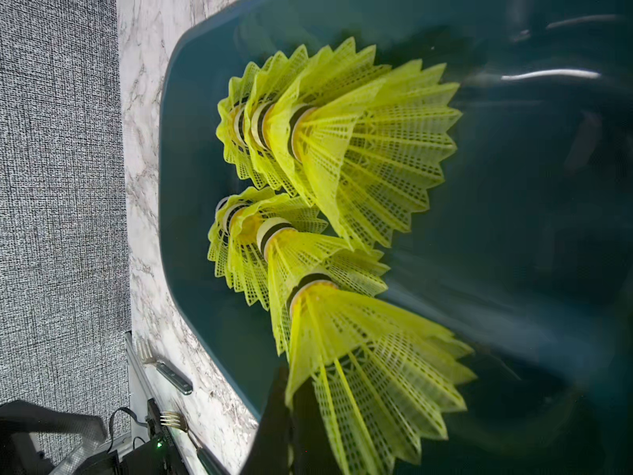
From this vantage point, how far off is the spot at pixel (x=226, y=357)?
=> 0.146 metres
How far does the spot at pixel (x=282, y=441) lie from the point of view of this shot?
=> 0.065 metres
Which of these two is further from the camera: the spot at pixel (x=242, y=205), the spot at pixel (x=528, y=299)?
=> the spot at pixel (x=242, y=205)
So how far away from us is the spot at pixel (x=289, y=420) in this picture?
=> 0.071 metres
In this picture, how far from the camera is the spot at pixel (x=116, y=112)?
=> 0.534 metres
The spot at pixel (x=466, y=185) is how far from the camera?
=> 0.114 metres
